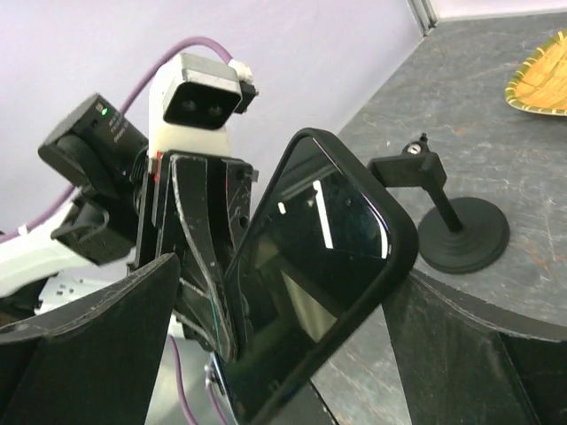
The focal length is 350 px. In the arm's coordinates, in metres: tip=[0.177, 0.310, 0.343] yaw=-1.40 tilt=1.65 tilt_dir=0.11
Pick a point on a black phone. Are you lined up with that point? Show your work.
Black phone: at (330, 243)
Spot straight below the gripper: (283, 266)
Error right in the picture: about 0.028 m
Error up in the picture: about -0.009 m (measured parallel to the ground, though from here the point appears above the landing spot)
Picture right, in the arm's axes = (cos(yaw), sin(yaw)) = (cos(-1.40), sin(-1.40)) = (0.170, -0.985)
Picture up, in the arm's axes = (-sin(yaw), cos(yaw)) = (0.985, 0.170)
Move = error right * picture right + error up * picture up = 0.028 * (0.170, -0.985) + (-0.009) * (0.985, 0.170) = (-0.004, -0.029) m
New position = tip + move = (0.177, 0.310) + (-0.004, -0.029) = (0.173, 0.281) m
Distance to move = sqrt((-0.004)^2 + (-0.029)^2) = 0.029 m
Lined up (within 0.02 m)? 0.029 >= 0.02, so no
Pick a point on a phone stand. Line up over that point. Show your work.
Phone stand: at (463, 234)
Spot straight below the gripper: (283, 266)
Error right in the picture: about 0.067 m
Error up in the picture: about 0.202 m
Picture right, in the arm's axes = (cos(yaw), sin(yaw)) = (cos(-1.40), sin(-1.40)) = (0.170, -0.985)
Picture up, in the arm's axes = (-sin(yaw), cos(yaw)) = (0.985, 0.170)
Move = error right * picture right + error up * picture up = 0.067 * (0.170, -0.985) + 0.202 * (0.985, 0.170) = (0.210, -0.032) m
New position = tip + move = (0.177, 0.310) + (0.210, -0.032) = (0.387, 0.278) m
Distance to move = sqrt(0.210^2 + (-0.032)^2) = 0.212 m
Lined up already (within 0.02 m)? 0.212 >= 0.02, so no
